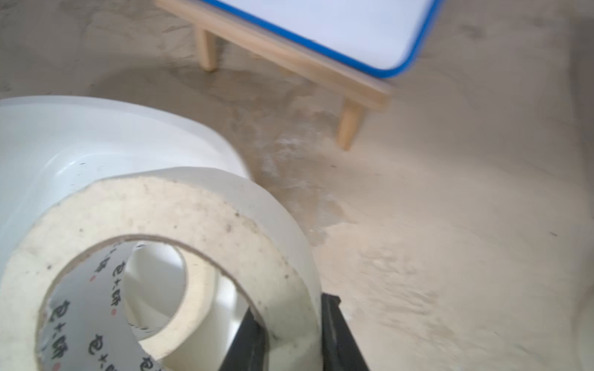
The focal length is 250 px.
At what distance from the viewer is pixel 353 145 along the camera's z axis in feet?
0.829

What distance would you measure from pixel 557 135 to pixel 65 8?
0.615 meters

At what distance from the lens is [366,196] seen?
0.807 ft

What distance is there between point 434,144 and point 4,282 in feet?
0.930

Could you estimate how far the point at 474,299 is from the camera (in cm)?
22.3

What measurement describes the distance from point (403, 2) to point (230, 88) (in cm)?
20.2

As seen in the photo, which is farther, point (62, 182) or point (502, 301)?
point (62, 182)

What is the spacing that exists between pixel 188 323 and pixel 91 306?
0.137 m

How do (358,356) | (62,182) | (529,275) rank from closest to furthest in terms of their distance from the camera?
(358,356) → (529,275) → (62,182)

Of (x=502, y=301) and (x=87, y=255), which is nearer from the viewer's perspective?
(x=87, y=255)

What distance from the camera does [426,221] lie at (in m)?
0.234

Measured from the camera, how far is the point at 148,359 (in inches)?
4.40

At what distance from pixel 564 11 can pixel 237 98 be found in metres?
0.329

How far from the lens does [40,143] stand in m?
0.279

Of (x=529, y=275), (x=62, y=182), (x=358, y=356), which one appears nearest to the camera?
(x=358, y=356)

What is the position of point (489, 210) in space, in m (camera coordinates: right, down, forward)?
(0.172, 0.021, 0.226)

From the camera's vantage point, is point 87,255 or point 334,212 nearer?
point 87,255

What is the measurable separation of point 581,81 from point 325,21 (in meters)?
0.232

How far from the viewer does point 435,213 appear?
233 millimetres

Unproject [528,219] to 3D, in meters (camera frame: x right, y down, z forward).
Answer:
(0.200, 0.027, 0.220)

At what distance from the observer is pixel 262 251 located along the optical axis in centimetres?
7.1

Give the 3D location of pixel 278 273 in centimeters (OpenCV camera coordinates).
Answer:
(-0.5, 2.3, 7.1)

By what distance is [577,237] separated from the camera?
21.3 centimetres
